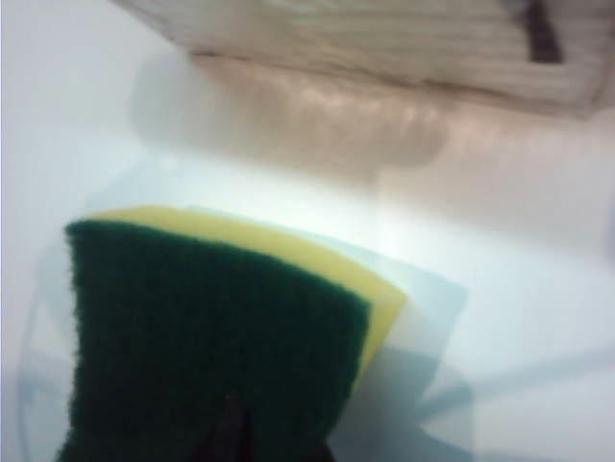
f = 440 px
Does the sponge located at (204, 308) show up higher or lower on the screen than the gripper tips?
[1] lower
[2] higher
[2]
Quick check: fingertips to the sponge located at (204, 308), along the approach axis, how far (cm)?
2.1 cm
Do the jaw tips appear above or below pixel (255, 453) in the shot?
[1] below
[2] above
[2]
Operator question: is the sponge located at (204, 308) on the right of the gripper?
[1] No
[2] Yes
[1]
